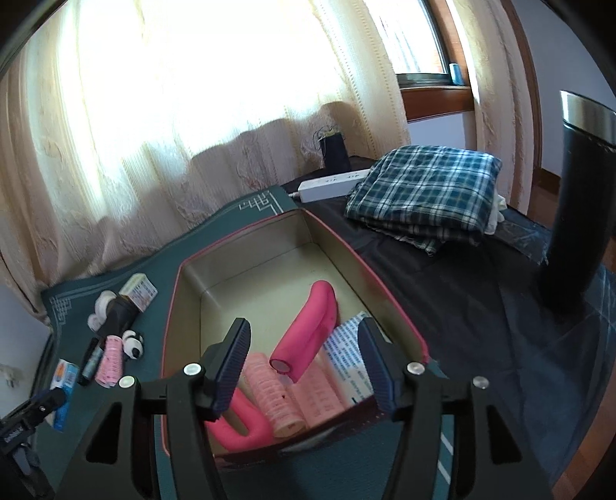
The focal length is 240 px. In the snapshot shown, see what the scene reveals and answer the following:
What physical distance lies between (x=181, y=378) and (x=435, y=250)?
0.256 meters

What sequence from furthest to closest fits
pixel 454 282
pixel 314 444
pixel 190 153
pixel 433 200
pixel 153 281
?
pixel 190 153, pixel 153 281, pixel 433 200, pixel 454 282, pixel 314 444

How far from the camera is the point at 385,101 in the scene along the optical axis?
1.343ft

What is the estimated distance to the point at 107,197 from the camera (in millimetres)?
378

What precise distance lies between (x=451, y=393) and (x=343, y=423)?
0.200 feet

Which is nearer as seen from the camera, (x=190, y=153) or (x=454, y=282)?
(x=454, y=282)

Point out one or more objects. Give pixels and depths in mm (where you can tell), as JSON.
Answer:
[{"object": "folded pink foam roller", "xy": [308, 332], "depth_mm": 148}, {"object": "plaid cloth", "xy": [427, 188], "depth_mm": 243}, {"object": "power strip", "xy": [331, 184], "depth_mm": 415}, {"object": "red box", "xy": [352, 270]}, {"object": "white leaflet", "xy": [348, 354], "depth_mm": 159}, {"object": "dark flask", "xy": [577, 204]}]

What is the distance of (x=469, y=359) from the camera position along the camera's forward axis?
5.49 inches

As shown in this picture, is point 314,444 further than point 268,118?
No

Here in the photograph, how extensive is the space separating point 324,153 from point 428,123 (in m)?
0.532

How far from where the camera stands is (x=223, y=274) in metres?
0.312

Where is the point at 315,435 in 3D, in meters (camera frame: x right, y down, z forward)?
(0.006, 0.085, 0.092)

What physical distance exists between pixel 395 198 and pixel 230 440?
0.296m

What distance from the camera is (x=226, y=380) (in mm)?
77

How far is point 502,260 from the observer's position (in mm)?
192

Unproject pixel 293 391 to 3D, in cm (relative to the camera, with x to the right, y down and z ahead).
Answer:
(-0.7, 8.9, 14.4)

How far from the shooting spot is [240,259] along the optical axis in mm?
312

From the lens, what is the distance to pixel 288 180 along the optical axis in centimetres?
57.4
